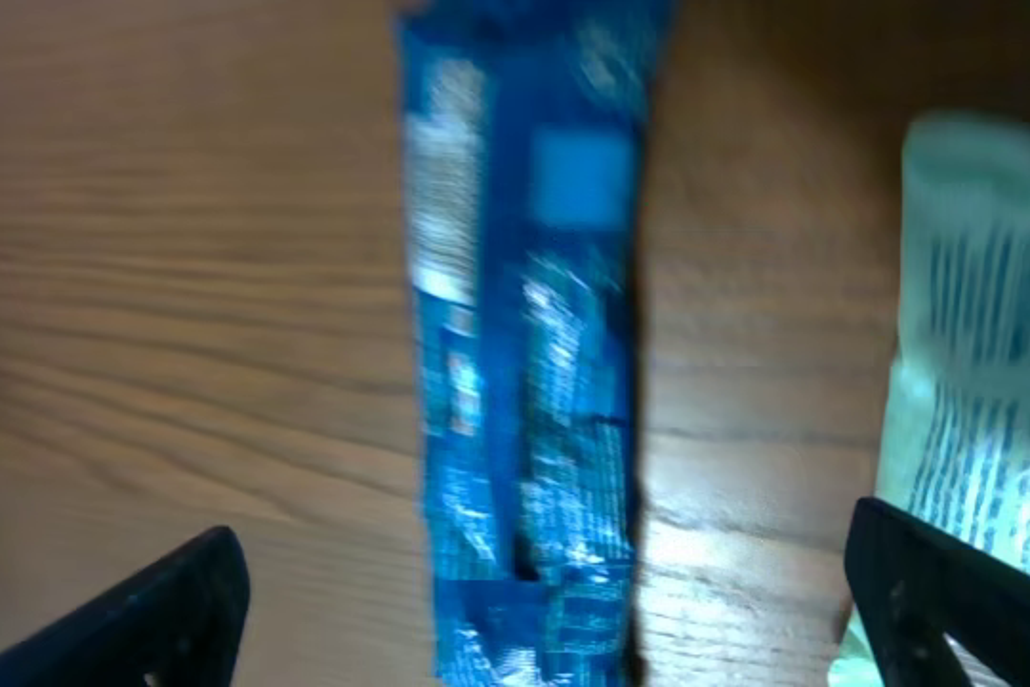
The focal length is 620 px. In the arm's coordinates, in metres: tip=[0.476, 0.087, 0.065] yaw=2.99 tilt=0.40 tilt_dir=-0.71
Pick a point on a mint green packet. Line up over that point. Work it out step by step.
Mint green packet: pixel (1011, 468)
Going straight down, the gripper lands at: (611, 436)
Gap right in the picture: about 0.074 m
Gap up in the picture: about 0.011 m (measured in the arm's xy plane; from this camera angle, the point appears below the landing spot)
Picture right, in the arm's axes = (cos(yaw), sin(yaw)) = (cos(2.99), sin(2.99)) = (-0.989, 0.151)
Picture up, in the arm's axes = (-sin(yaw), cos(yaw)) = (-0.151, -0.989)
Move = gap right * picture right + gap up * picture up = 0.074 * (-0.989, 0.151) + 0.011 * (-0.151, -0.989) = (-0.075, 0.000) m
Goal = tip + move = (0.476, 0.087) + (-0.075, 0.000) = (0.401, 0.087) m
Length of the move = sqrt((-0.075)^2 + 0.000^2) = 0.075 m
Already lined up (within 0.02 m)? 0.075 >= 0.02, so no
